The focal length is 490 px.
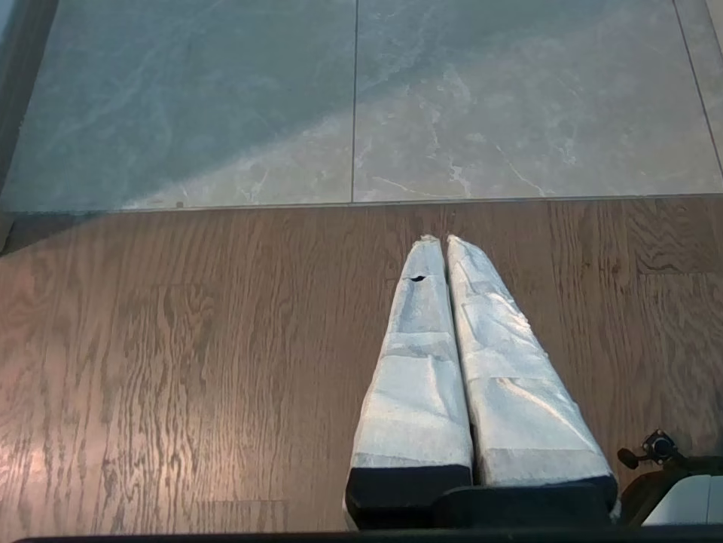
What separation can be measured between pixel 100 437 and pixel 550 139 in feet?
2.707

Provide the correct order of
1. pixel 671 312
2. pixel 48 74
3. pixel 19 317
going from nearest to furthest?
1. pixel 671 312
2. pixel 19 317
3. pixel 48 74

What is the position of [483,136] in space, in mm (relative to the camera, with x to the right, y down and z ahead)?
(209, -231, 827)

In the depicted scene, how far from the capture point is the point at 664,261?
2.347 ft

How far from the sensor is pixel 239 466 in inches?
26.35

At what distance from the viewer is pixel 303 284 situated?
29.82 inches

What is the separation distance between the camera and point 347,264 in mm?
763

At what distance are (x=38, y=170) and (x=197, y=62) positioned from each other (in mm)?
334

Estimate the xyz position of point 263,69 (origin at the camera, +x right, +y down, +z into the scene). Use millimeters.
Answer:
(-180, -371, 923)

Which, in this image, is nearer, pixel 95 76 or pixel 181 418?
pixel 181 418

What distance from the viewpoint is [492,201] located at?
78.0 centimetres

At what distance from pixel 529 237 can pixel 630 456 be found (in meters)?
0.340

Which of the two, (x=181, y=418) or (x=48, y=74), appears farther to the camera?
(x=48, y=74)

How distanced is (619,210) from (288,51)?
2.155ft

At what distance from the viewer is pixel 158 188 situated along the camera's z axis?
0.843 meters

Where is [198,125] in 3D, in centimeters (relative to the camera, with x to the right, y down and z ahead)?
(-28.5, -25.5, 88.6)

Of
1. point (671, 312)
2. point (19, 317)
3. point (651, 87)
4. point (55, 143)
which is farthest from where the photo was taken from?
point (55, 143)

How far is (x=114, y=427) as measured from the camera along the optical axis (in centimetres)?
70.5

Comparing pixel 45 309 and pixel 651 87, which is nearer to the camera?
pixel 45 309

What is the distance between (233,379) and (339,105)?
498 mm

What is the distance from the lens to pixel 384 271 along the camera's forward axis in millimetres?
753

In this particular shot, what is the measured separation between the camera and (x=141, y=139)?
0.883 meters

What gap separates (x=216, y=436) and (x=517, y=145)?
652 millimetres
